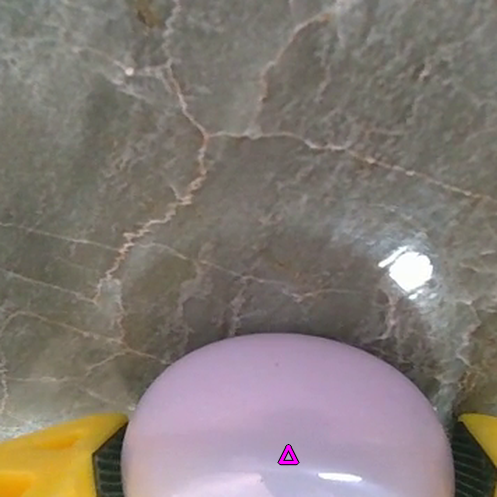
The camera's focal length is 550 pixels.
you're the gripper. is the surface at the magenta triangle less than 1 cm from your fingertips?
no
